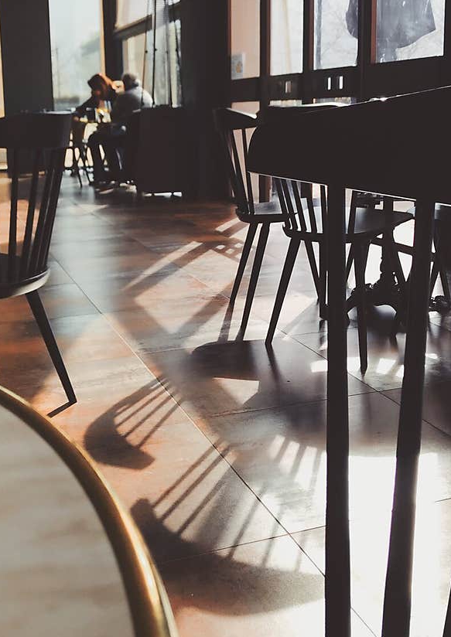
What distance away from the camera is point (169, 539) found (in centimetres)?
177

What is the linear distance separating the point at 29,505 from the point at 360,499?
1.64m

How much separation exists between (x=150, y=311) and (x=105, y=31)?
9.79 metres

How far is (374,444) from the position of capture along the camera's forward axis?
2.22 metres

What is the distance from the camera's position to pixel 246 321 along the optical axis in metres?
3.28

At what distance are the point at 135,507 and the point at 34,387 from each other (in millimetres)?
914

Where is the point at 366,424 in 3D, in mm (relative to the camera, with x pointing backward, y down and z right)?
(-2357, 324, 431)

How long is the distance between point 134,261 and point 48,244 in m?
2.53

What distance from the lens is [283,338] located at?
10.6 feet

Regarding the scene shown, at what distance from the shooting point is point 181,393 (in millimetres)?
2628

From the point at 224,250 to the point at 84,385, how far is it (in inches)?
101

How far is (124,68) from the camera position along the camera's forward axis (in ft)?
38.4

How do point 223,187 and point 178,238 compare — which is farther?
point 223,187

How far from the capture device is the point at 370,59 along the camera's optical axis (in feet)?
16.8

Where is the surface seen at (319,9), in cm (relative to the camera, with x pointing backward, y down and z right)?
(-581, -246, 75)

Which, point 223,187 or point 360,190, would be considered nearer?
point 360,190

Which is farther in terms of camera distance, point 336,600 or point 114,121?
point 114,121

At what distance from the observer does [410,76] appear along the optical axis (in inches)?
186

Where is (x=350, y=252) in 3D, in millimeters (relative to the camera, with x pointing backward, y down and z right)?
(-2916, -259, 485)

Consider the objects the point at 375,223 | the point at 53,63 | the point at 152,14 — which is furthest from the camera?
the point at 53,63

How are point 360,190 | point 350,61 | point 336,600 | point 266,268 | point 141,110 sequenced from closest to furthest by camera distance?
point 360,190 → point 336,600 → point 266,268 → point 350,61 → point 141,110

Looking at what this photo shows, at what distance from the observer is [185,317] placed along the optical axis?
3538 mm

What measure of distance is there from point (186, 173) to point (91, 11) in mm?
6183
